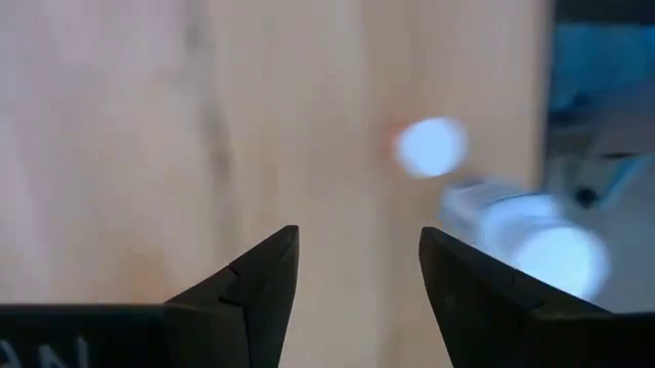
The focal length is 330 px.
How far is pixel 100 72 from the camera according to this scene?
24.0 cm

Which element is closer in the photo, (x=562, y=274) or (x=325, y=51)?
(x=562, y=274)

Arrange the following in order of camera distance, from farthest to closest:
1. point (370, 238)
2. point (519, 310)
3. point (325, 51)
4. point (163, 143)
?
point (163, 143)
point (370, 238)
point (325, 51)
point (519, 310)

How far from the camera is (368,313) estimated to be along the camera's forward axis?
0.784 ft

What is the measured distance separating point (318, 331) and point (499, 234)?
0.15 metres

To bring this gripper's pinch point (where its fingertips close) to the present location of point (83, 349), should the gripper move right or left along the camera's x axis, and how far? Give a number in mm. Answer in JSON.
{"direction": "left", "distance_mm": 37}

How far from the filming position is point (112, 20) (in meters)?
0.23

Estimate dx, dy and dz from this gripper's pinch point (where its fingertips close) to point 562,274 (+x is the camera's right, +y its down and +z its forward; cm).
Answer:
(8.8, 1.8, 2.9)

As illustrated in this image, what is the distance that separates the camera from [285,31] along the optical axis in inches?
7.77

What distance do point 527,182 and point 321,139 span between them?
141 mm

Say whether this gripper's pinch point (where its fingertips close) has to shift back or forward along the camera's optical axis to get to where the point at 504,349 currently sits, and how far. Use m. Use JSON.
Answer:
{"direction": "back", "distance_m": 0.047}

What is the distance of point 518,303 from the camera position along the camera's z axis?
5.9 cm

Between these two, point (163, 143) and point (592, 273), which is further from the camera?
point (163, 143)

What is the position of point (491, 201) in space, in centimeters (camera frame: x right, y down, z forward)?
(8.2, 0.8, 16.8)

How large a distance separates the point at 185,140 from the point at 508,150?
0.23 metres

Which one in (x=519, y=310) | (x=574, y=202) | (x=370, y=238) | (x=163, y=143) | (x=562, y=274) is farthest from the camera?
(x=574, y=202)

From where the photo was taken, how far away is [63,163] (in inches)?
9.94

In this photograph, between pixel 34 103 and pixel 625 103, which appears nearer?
pixel 34 103

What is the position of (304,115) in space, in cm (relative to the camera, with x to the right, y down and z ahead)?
(-1.6, -4.5, 20.8)

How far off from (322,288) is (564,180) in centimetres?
121.0

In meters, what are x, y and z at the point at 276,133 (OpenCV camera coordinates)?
(-0.034, -0.034, 0.210)

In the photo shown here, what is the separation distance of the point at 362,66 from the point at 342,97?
0.02 metres

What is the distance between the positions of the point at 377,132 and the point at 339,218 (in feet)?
0.20

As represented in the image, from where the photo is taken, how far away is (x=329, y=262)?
229 millimetres

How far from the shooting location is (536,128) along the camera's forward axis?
0.700 feet

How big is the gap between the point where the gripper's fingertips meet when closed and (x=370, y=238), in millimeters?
120

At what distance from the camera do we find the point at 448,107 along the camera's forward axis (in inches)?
8.27
